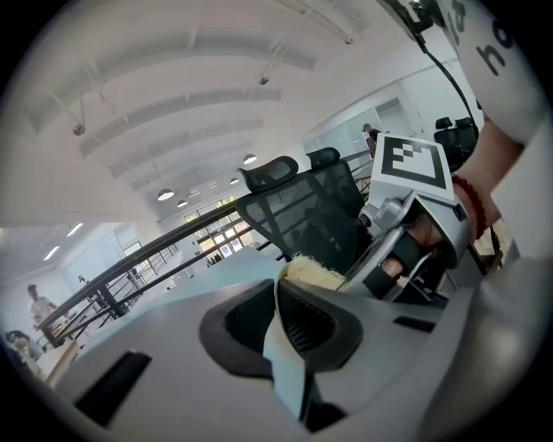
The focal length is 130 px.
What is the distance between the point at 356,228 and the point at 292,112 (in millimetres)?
4272

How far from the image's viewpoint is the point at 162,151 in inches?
110.95

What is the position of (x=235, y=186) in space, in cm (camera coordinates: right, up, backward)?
(-212.3, 162.0, -654.6)

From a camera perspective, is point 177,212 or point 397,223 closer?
point 397,223

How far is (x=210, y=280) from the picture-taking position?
47.2 centimetres

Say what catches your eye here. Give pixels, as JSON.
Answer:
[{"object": "loofah", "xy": [310, 271]}]

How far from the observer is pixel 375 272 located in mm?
77

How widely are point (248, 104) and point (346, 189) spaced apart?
12.660 feet

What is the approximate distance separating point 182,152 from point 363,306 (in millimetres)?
4931

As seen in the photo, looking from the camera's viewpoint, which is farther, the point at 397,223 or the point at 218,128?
the point at 218,128

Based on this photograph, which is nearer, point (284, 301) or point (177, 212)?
point (284, 301)

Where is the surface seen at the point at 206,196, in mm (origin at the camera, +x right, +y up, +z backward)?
(-3514, 1037, -6056)

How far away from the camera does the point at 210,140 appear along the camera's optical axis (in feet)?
11.874

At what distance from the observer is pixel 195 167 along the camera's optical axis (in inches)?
170.07

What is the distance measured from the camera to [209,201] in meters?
6.260

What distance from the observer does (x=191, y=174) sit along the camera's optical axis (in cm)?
453.9

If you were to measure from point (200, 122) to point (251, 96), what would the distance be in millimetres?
1570

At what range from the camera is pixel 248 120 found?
363.4 cm
